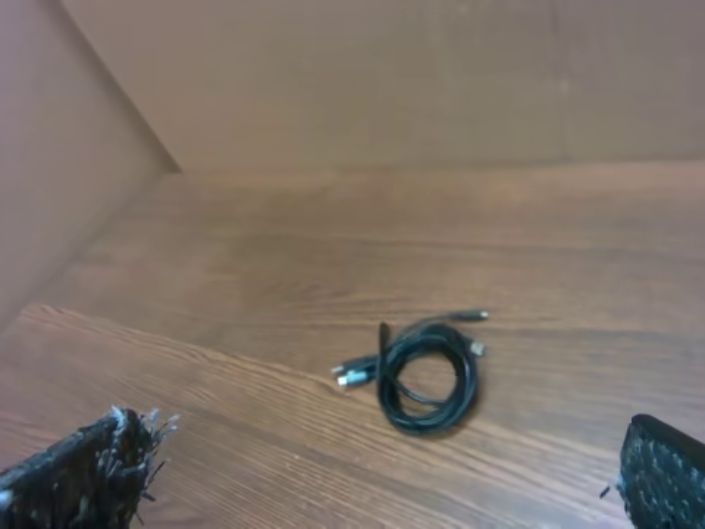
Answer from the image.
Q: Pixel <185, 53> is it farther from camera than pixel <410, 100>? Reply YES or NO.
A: YES.
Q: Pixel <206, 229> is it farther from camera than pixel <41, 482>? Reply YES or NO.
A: YES.
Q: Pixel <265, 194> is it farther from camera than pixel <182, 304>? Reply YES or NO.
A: YES.
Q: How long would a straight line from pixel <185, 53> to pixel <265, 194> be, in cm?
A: 26.2 cm.
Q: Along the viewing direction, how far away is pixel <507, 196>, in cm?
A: 60.7 cm.
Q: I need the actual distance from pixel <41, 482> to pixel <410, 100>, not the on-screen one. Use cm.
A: 66.1 cm.
